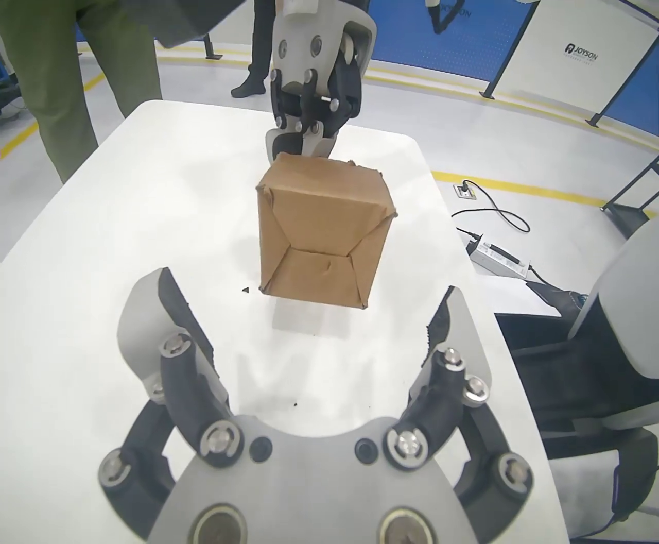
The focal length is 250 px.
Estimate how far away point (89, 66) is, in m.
2.12
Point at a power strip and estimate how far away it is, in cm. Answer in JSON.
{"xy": [484, 252], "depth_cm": 111.7}
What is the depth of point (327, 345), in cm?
25.4
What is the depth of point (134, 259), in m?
0.28
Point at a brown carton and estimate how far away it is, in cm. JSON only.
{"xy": [326, 214], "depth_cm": 14.3}
